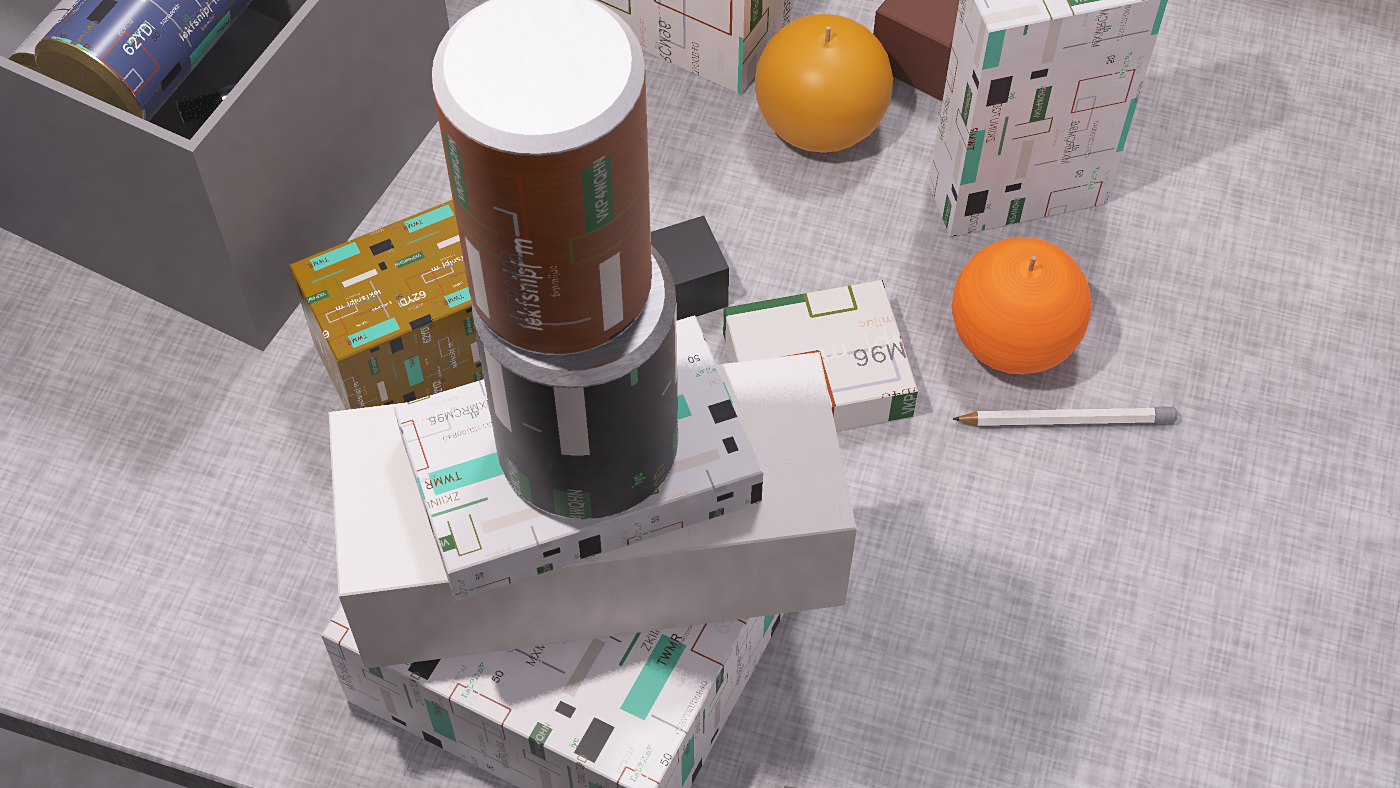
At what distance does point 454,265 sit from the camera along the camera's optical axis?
973 mm

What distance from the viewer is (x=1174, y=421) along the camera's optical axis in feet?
3.31

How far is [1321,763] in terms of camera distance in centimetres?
91.8

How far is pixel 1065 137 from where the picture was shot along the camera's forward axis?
102.1 centimetres

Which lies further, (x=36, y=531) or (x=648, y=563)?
(x=36, y=531)

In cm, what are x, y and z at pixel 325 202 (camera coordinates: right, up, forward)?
(-19.8, 10.1, 103.0)

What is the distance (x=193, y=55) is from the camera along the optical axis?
3.353 ft

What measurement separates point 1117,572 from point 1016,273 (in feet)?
0.52

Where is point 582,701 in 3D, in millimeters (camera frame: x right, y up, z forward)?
(-51, -134, 851)

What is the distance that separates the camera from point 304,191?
1.00m

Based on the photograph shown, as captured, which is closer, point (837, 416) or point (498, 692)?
point (498, 692)

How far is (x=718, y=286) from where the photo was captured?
1030 mm

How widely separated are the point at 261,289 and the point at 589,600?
28.6 centimetres

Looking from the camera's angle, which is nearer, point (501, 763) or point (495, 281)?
point (495, 281)

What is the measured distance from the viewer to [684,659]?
2.825 ft

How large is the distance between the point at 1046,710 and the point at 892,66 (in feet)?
1.29

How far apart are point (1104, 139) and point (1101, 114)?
2.3cm
